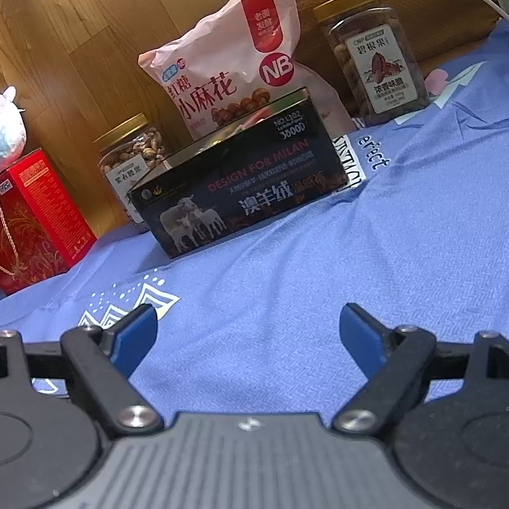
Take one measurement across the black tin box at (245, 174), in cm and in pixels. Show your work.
Actual size ≈ 20.2 cm
Endpoints: (145, 224), (329, 134)
Size in pixels = √((329 − 145)² + (224 − 134)²) = 205 px
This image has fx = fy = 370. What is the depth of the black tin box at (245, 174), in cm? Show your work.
Depth = focal length × actual size ÷ size in pixels = 370 × 20.2 ÷ 205 = 36.5 cm
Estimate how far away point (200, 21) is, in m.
0.462
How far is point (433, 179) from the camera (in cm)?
25.6
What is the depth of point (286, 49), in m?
0.425
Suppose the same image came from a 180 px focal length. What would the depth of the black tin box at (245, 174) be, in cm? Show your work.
Depth = focal length × actual size ÷ size in pixels = 180 × 20.2 ÷ 205 = 17.7 cm
